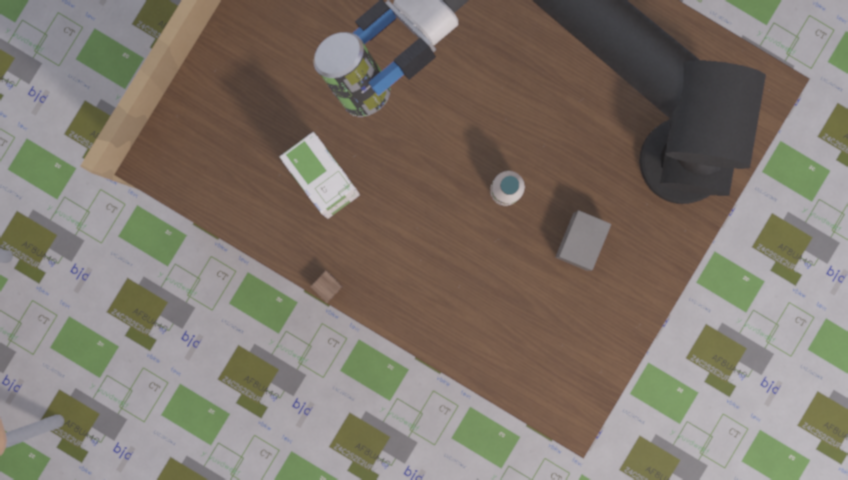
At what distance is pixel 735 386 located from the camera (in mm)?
3057

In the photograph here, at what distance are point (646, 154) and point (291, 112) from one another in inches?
23.09

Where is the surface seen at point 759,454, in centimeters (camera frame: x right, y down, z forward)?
(73.9, 47.3, 305.2)

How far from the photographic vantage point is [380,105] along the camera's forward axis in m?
1.956

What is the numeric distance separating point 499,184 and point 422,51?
359 mm

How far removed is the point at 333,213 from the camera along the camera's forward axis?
226.6 cm

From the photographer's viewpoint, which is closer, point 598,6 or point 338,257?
point 598,6

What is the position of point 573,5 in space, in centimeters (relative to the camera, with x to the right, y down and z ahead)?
(19.8, -31.1, 183.9)

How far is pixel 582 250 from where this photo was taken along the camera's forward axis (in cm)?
221.4

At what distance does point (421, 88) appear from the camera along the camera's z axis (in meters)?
2.292

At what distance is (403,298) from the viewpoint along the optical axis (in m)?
2.280

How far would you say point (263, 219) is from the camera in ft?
7.491

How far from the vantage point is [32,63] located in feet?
10.086

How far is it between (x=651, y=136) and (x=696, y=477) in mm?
1077

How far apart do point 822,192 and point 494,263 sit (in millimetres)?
1111

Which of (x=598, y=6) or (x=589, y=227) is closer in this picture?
(x=598, y=6)
